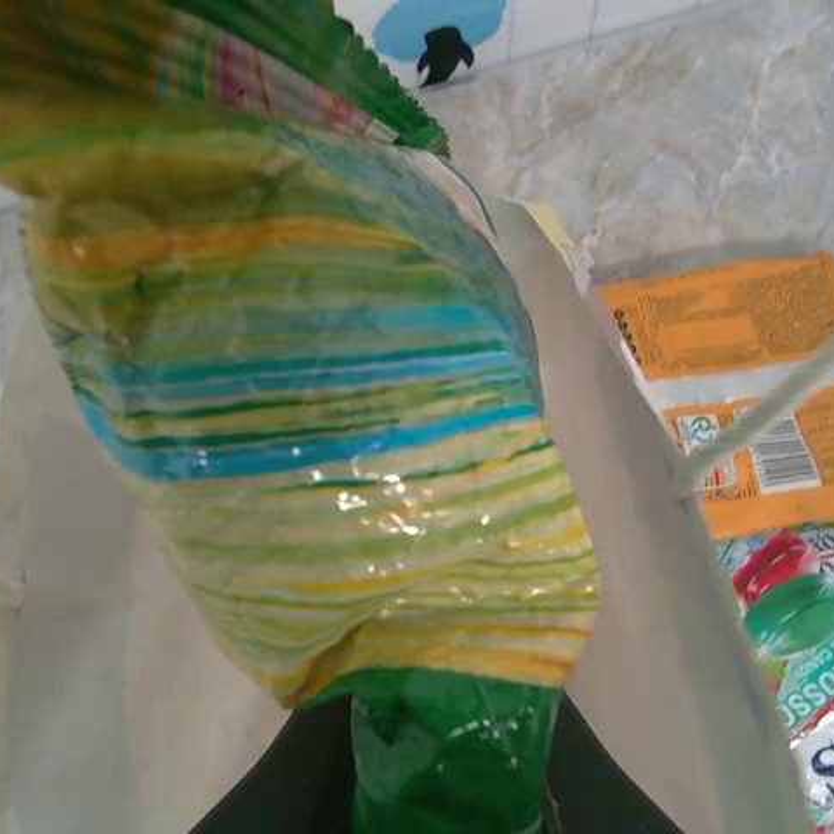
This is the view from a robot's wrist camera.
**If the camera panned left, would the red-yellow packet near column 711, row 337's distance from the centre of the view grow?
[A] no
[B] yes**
B

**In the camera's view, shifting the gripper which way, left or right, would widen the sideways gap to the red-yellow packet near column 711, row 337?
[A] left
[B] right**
A

